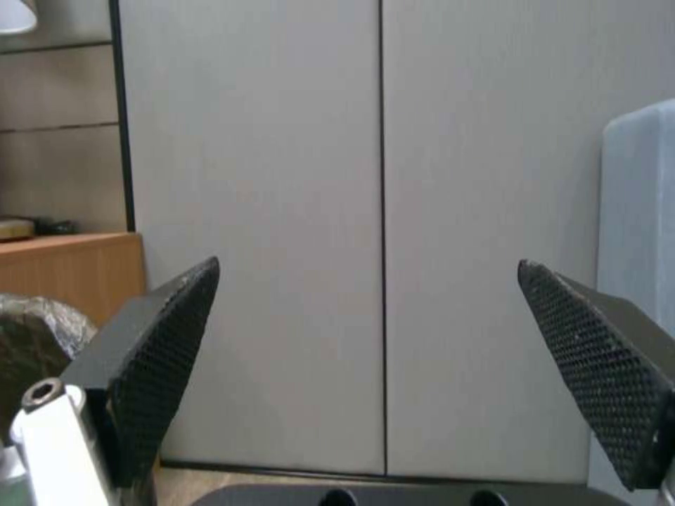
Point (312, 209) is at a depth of 68.7 centimetres.
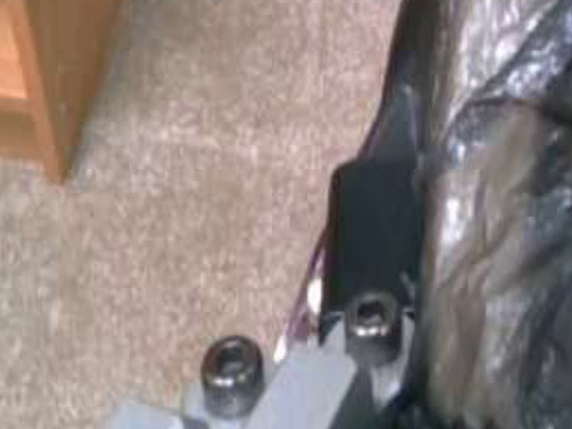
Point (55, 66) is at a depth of 54.9 centimetres.
